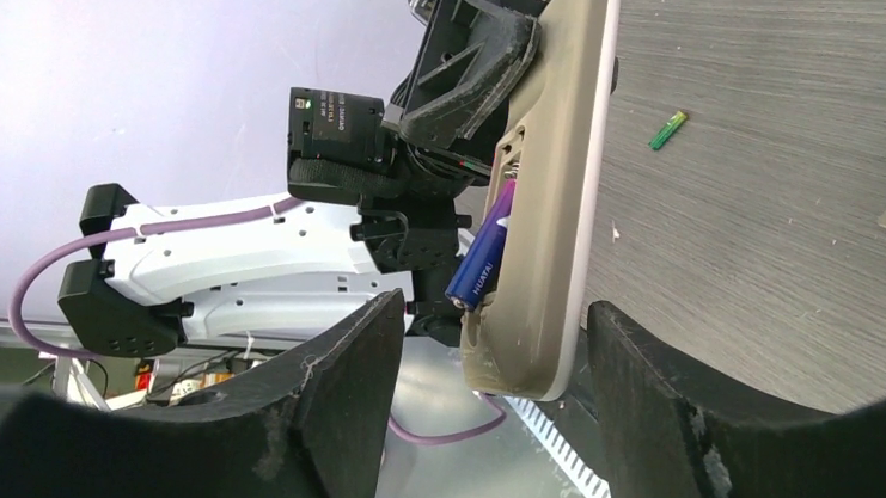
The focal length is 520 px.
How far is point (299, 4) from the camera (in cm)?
63.7
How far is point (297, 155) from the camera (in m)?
0.30
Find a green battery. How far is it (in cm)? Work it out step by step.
Position in the image: (678, 117)
Edge pixels: (651, 148), (684, 112)
Apparent size = √((684 − 651)² + (148 − 112)²) = 49 px
True size ≈ 4.3 cm
Distance from the camera = focal length × true size / apparent size = 520 × 4.3 / 49 = 45.6 cm
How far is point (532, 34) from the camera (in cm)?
15.7
